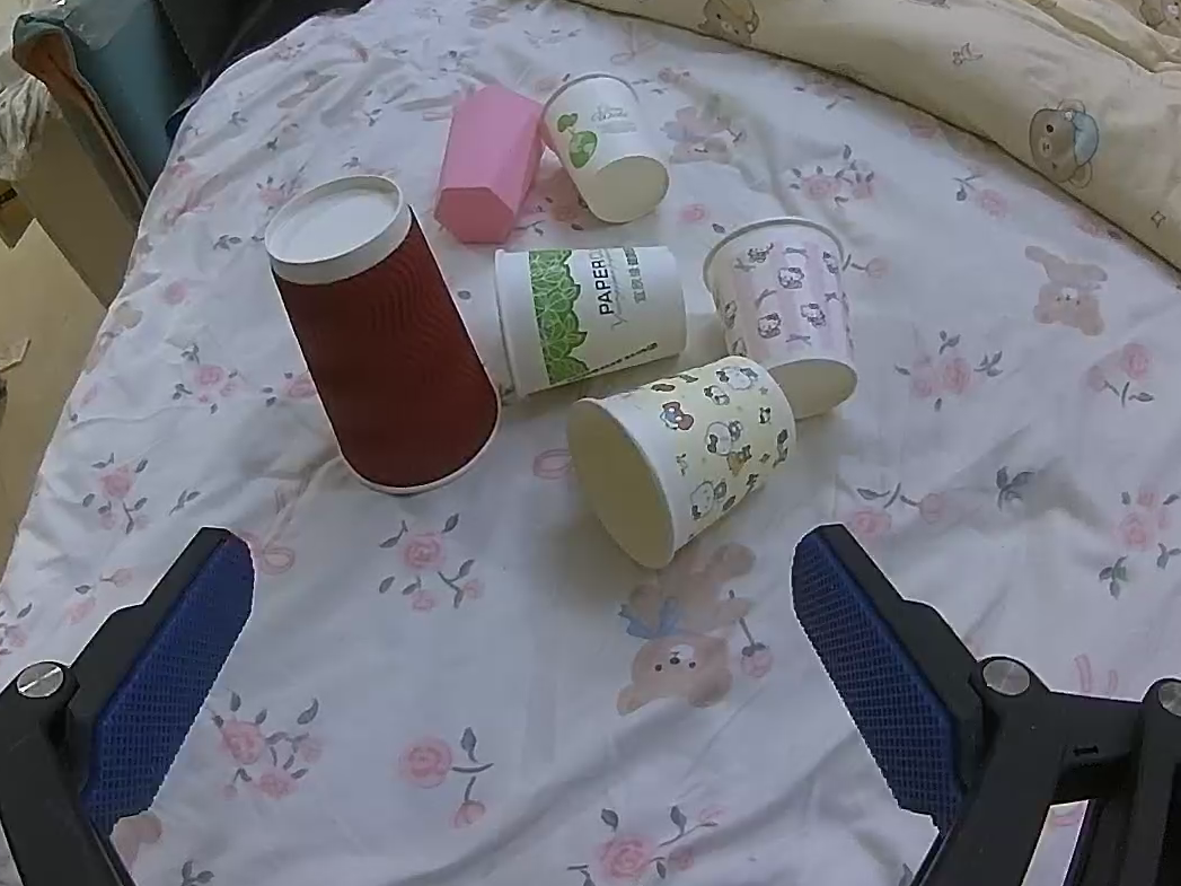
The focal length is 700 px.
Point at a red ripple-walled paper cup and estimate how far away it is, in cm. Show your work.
Location: (408, 396)
Opposite edges: (319, 185), (445, 482)
Size in the image = √((445 − 319)² + (482 − 185)²) = 323 px
True size ≈ 14.6 cm
Depth = focal length × true size ÷ size in the image = 700 × 14.6 ÷ 323 = 31.6 cm
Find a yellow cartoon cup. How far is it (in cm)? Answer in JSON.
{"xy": [671, 453], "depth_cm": 23.2}
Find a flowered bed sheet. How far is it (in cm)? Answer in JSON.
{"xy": [502, 789], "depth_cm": 21.3}
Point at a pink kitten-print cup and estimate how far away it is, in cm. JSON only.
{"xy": [772, 274], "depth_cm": 28.4}
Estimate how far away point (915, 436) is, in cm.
26.9
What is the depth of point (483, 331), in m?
0.381
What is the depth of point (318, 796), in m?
0.218
